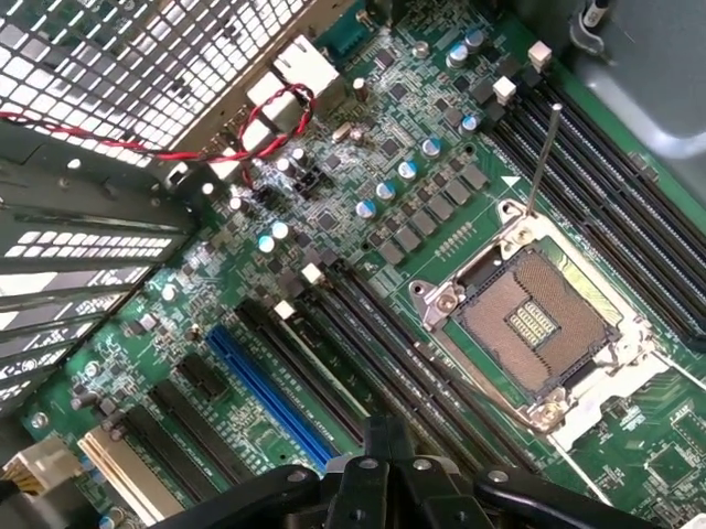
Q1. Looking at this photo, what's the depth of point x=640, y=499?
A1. ~20.1 centimeters.

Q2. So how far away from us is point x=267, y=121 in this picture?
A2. ~19.1 centimeters.

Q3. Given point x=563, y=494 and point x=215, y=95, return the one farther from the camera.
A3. Point x=215, y=95.

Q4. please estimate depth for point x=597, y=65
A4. ~18.8 centimeters.

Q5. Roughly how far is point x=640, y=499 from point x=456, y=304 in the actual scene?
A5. ~12.7 centimeters.

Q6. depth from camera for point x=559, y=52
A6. ~19.5 centimeters.

